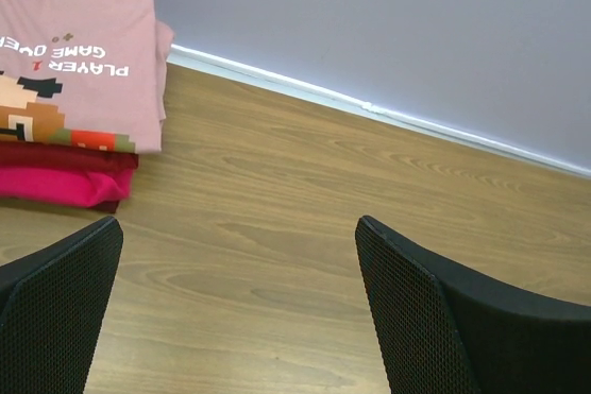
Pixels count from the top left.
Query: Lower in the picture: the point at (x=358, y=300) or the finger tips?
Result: In the picture, the point at (x=358, y=300) appears lower than the finger tips.
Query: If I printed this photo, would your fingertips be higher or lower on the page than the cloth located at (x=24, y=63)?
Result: The fingertips are lower in the photo.
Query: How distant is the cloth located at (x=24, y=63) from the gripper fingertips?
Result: It measures 37.4 cm.
